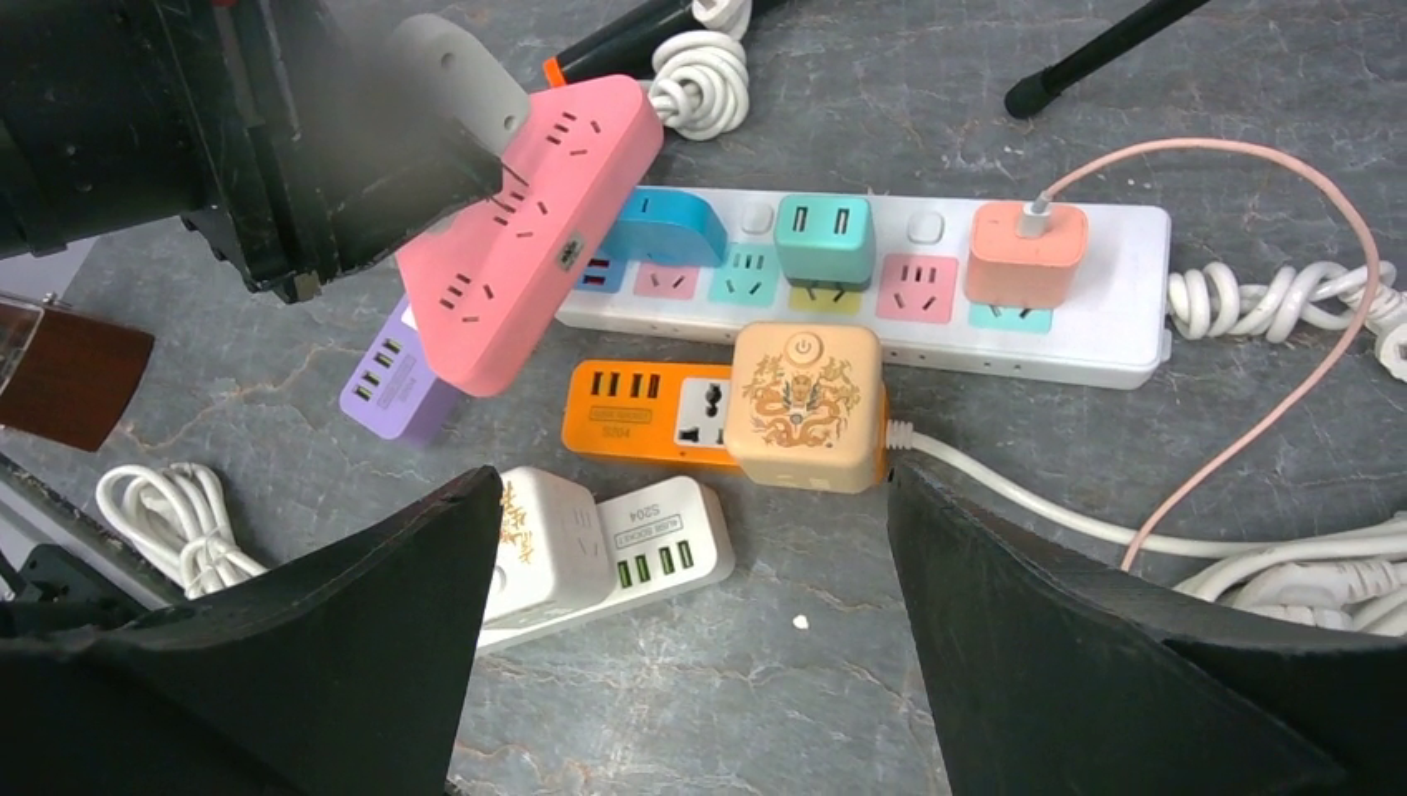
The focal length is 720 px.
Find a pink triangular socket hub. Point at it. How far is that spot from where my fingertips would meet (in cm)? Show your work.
Where the fingertips would meet: at (694, 483), depth ≈ 14.9 cm
Pink triangular socket hub: at (490, 269), depth ≈ 29.8 cm
Ahead = object depth − fingertip depth = 29.8 − 14.9 = 14.9 cm
Right of the fingertips ≈ -8.6 cm
Down from the fingertips ≈ -7.2 cm
Straight-line distance = √(ahead² + right² + down²) = √(14.9² + (-8.6)² + (-7.2)²) = 18.6 cm
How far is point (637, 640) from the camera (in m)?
0.356
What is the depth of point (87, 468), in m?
0.507
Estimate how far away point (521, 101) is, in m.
0.264
